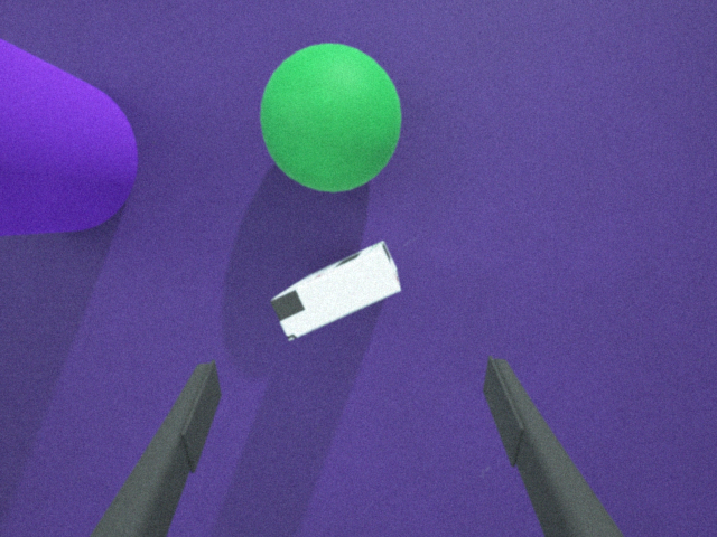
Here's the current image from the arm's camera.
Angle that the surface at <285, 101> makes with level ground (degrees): 29
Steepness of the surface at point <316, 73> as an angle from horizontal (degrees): 23
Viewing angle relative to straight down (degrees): 7
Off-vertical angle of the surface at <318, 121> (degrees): 80
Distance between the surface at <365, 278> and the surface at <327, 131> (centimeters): 6.4
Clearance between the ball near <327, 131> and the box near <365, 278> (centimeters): 3.1
